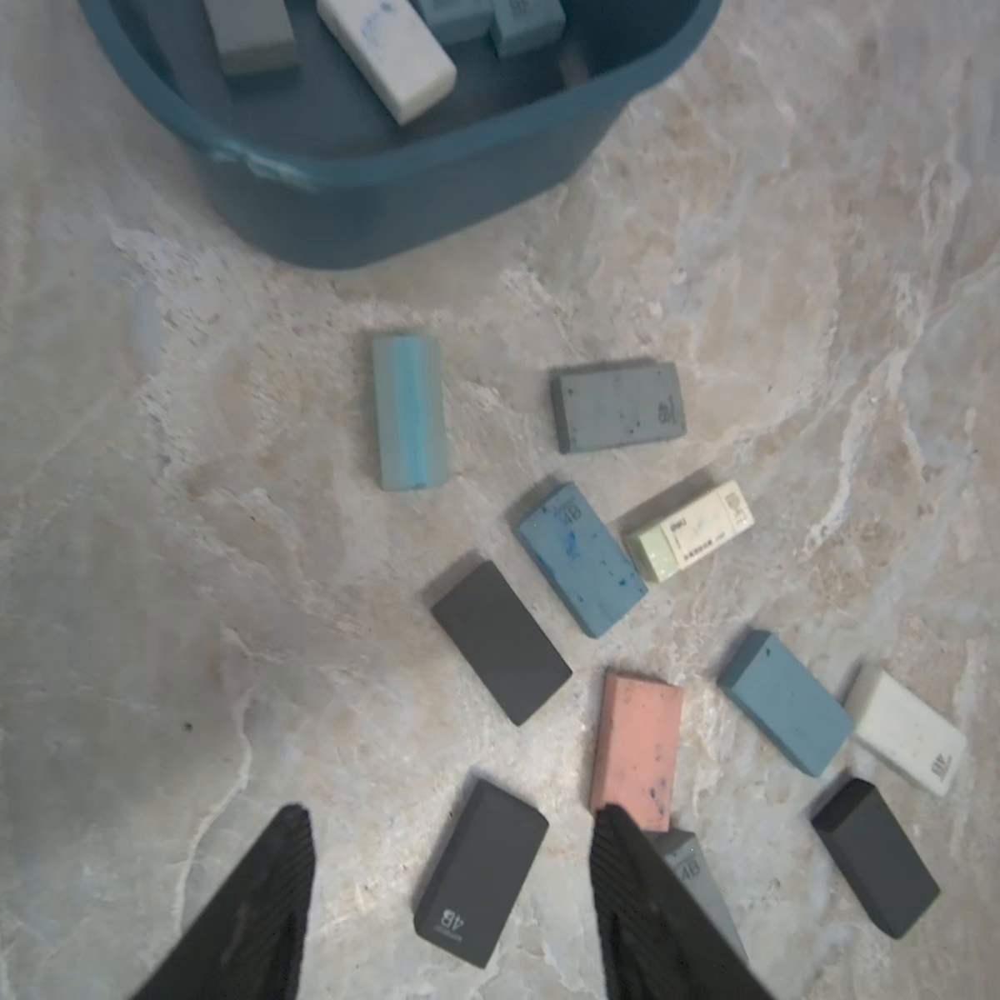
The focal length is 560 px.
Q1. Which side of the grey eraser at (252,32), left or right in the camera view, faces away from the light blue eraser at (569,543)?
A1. Left.

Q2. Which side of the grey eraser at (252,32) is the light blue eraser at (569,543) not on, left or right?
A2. Left.

